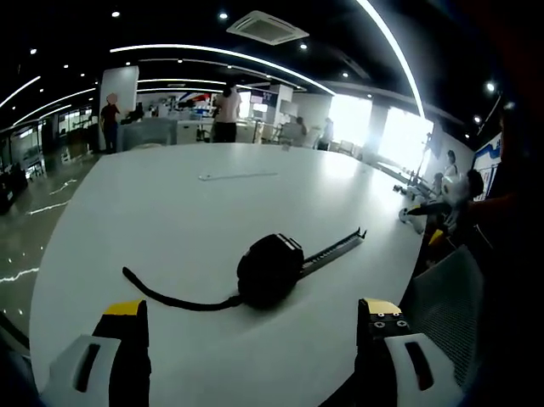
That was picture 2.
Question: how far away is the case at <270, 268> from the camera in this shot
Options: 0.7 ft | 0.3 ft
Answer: 0.7 ft

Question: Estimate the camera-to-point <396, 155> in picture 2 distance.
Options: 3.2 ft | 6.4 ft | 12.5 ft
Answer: 12.5 ft

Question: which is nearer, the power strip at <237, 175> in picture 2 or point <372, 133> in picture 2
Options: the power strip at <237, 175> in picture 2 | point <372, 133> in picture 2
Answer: the power strip at <237, 175> in picture 2

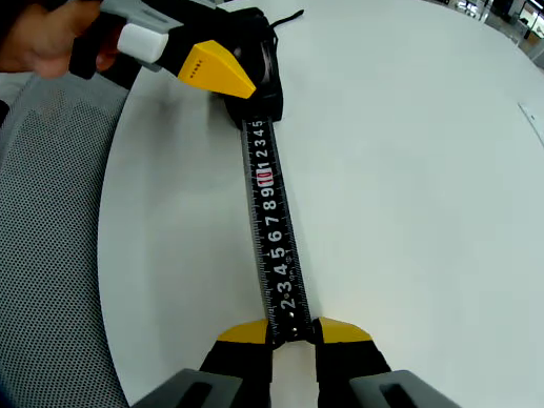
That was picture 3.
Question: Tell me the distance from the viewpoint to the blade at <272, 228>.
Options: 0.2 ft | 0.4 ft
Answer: 0.4 ft

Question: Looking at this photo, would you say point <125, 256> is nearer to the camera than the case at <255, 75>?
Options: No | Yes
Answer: No

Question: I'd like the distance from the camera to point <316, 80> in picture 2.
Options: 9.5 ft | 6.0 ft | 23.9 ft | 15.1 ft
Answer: 15.1 ft

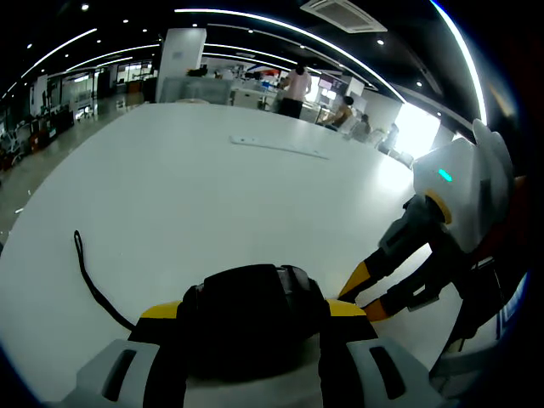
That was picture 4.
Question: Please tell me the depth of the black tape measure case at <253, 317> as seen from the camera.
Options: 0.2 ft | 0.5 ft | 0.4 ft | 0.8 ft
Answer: 0.2 ft

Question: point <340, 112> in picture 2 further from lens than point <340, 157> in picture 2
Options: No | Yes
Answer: Yes

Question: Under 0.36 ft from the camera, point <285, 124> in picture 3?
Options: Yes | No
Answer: No

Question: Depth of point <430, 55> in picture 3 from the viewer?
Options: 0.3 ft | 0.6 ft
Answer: 0.6 ft

